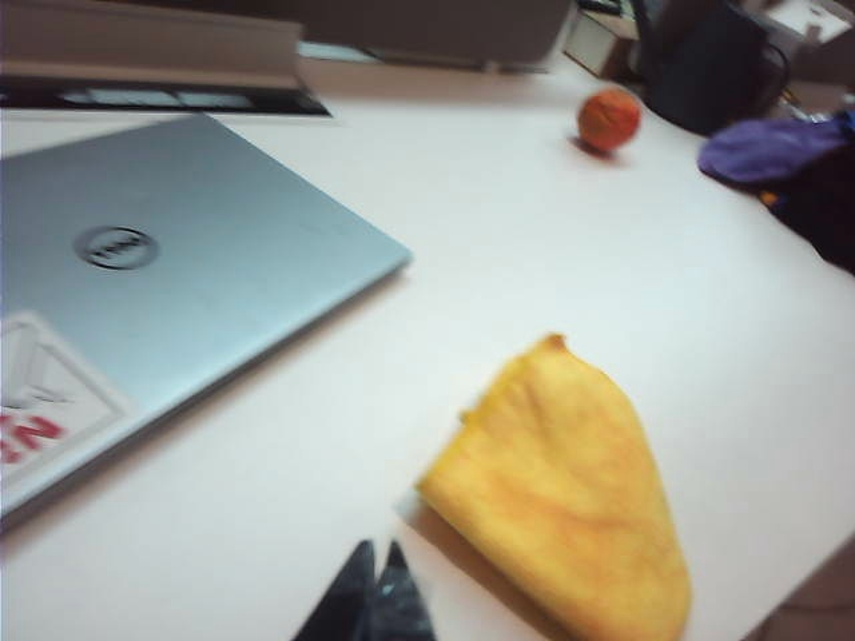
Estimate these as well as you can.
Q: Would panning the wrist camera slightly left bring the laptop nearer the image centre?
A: Yes
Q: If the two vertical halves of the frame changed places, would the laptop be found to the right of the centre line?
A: Yes
